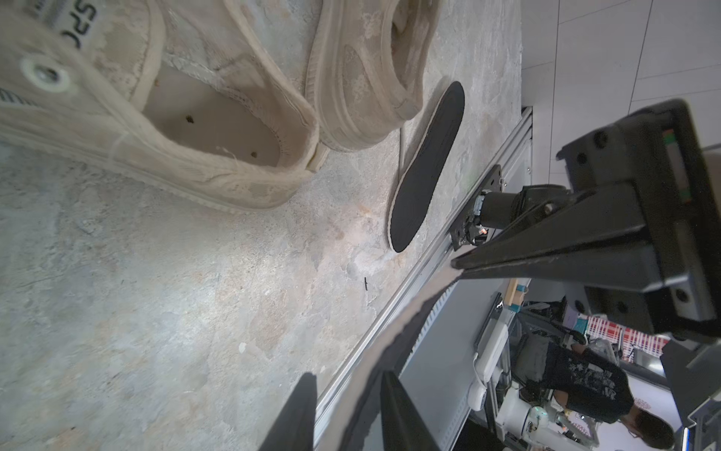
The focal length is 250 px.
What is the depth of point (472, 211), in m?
0.468
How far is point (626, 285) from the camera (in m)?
0.121
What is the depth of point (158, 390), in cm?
17.8
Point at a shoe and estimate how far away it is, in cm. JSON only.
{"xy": [364, 80], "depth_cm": 17.7}
